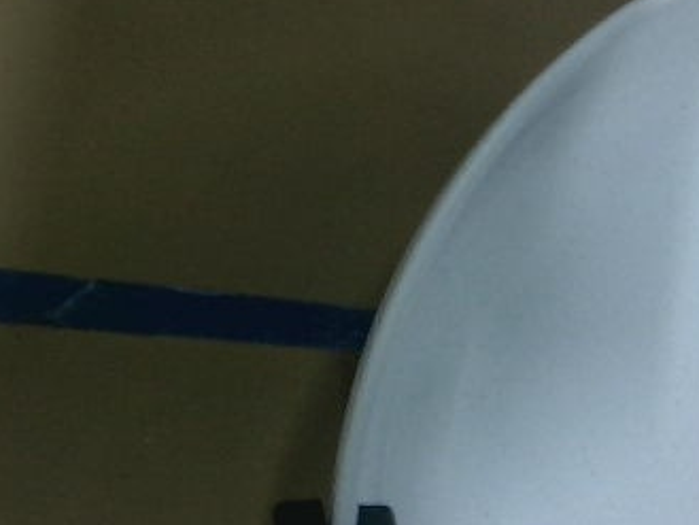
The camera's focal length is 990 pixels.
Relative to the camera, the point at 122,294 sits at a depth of 18 centimeters.
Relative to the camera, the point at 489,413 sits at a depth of 20 centimeters.
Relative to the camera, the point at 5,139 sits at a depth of 17 centimeters.
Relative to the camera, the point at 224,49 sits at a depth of 18 centimeters.
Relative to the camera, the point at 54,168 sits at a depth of 17 centimeters.
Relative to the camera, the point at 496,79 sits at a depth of 21 centimeters.
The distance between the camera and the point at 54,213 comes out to 17 centimeters.
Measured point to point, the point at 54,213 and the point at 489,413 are 9 centimeters apart.
